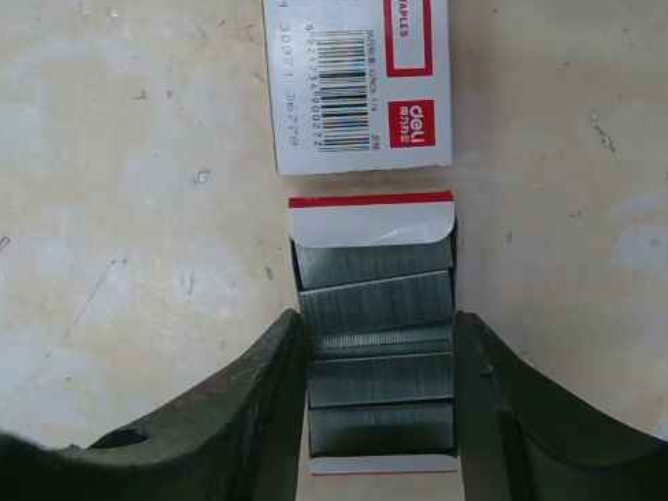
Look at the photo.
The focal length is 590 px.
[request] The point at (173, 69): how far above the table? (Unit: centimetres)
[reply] It's 0.0 cm up.
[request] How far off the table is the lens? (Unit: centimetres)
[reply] The camera is at 14.4 cm.
